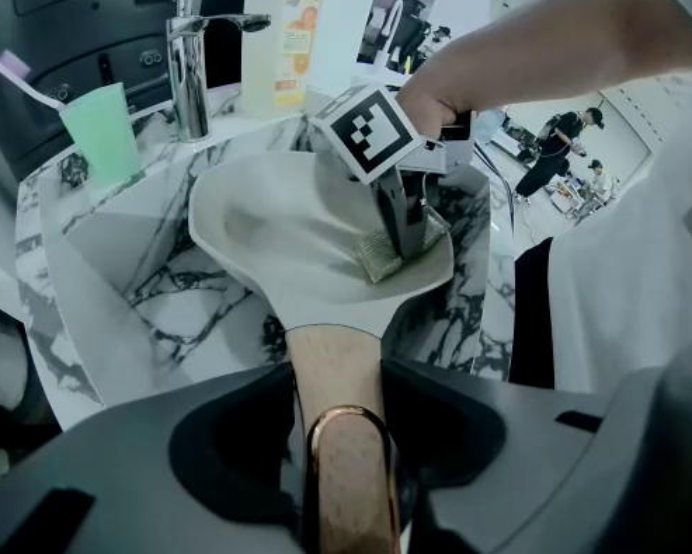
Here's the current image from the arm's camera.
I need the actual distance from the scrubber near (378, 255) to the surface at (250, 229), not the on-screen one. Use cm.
18.7 centimetres.
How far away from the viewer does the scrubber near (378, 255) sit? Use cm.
29.6 centimetres.
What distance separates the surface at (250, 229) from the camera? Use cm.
28.3 centimetres.
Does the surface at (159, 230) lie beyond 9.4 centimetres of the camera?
Yes.
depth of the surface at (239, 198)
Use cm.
26.2 centimetres.
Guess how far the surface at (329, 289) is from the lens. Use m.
0.278 metres.
